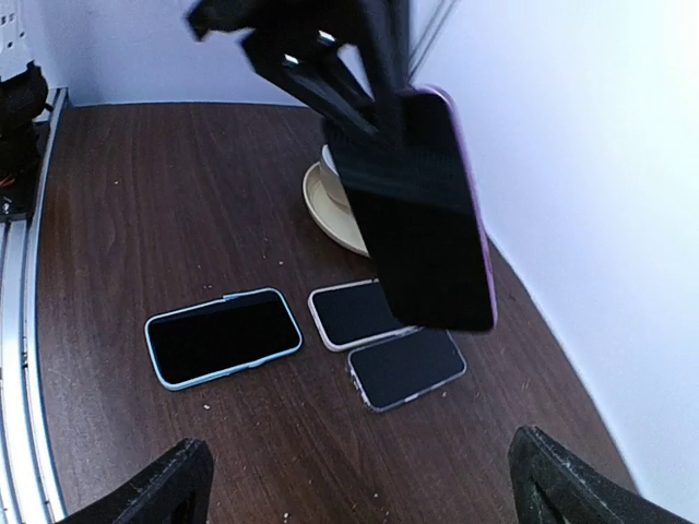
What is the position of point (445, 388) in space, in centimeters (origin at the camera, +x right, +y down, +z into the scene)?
(10.9, 15.5, 41.8)

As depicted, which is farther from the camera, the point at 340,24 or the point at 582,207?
the point at 582,207

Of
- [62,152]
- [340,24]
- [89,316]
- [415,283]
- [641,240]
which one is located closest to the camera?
[340,24]

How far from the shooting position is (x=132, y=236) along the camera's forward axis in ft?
1.223

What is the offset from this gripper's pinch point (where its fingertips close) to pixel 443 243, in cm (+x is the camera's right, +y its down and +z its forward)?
(4.5, -6.2, 9.8)

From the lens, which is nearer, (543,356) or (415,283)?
(415,283)

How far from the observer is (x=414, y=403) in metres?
0.389

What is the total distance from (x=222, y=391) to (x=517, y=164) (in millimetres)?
605

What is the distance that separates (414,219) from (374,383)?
0.241 meters

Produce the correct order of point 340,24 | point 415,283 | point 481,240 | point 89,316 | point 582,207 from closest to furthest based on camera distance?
point 340,24
point 481,240
point 415,283
point 89,316
point 582,207

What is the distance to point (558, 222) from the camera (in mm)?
574

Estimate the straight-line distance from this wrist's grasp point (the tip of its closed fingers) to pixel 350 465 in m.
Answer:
0.268

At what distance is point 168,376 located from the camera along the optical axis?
0.965 feet

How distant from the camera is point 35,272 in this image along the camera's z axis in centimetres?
29.1

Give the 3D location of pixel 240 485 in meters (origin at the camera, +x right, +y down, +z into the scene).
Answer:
(-0.098, 0.196, 0.269)

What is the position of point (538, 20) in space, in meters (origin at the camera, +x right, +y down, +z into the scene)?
(0.340, -0.441, 0.526)

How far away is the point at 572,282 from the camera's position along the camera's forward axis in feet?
1.840

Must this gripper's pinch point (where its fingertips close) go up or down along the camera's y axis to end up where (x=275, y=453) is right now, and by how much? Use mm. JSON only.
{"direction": "down", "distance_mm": 122}

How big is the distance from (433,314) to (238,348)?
0.202 m

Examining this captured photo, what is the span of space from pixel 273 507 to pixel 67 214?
1.285 feet

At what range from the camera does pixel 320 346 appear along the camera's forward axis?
390 mm

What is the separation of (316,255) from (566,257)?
42.6 cm

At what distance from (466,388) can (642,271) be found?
342 millimetres

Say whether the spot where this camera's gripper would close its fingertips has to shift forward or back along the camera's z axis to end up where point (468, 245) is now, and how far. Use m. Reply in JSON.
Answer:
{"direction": "forward", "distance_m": 0.091}

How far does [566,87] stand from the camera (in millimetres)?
519

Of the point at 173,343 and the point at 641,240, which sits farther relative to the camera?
the point at 641,240

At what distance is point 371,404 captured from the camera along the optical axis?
1.181 feet
